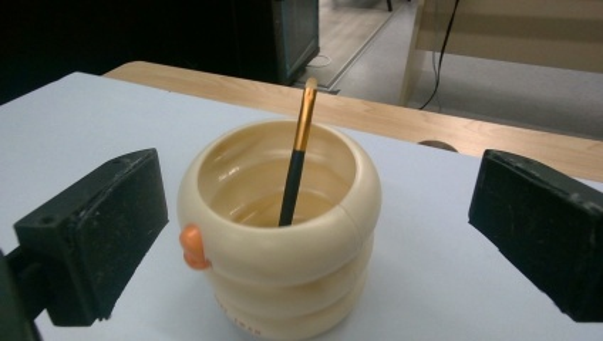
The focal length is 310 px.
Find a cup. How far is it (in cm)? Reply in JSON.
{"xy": [285, 273], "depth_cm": 12.8}
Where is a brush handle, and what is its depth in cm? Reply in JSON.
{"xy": [296, 166], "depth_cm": 17.2}
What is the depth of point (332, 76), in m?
1.947
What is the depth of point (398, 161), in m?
0.299
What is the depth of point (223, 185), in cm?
18.6
